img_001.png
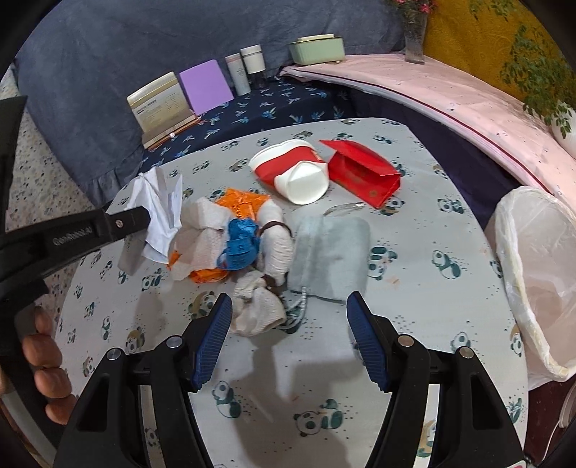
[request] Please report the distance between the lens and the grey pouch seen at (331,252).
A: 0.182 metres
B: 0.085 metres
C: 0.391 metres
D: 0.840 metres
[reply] A
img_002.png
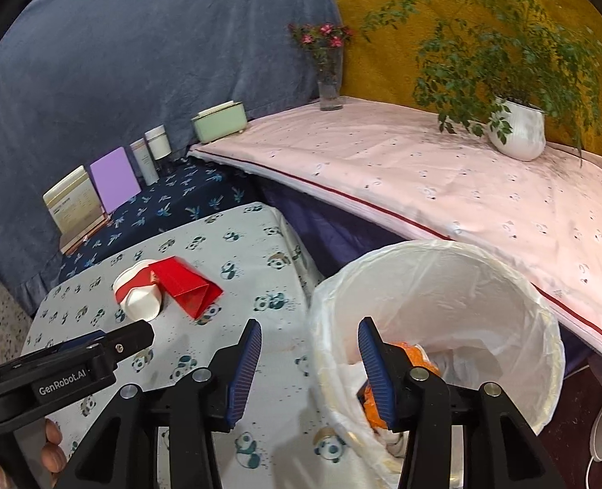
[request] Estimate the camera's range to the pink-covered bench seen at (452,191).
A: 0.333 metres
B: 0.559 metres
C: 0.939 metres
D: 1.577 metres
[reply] A
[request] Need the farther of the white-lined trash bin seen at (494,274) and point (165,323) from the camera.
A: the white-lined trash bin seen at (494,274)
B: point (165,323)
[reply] B
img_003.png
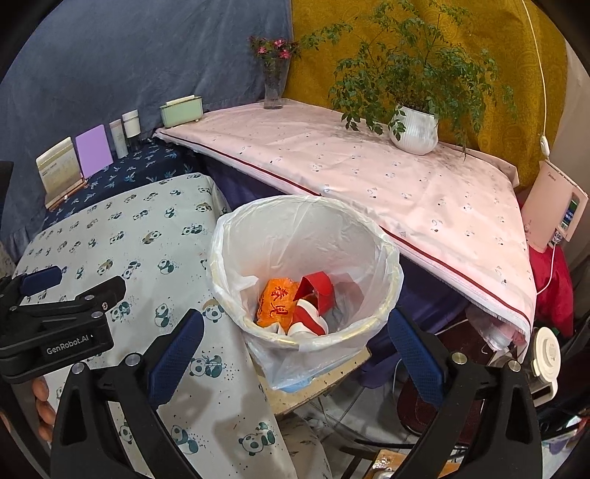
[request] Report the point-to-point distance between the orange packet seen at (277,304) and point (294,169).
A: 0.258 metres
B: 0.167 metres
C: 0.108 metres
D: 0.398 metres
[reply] A
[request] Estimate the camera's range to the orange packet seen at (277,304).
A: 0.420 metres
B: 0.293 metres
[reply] A
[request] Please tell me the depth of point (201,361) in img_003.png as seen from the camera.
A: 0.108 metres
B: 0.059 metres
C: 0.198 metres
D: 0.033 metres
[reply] C
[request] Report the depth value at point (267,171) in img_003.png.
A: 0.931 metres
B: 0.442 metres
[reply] B
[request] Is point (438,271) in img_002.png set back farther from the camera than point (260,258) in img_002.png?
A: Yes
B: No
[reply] B
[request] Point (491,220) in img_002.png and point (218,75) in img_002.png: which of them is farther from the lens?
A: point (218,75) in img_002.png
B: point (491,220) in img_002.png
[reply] A
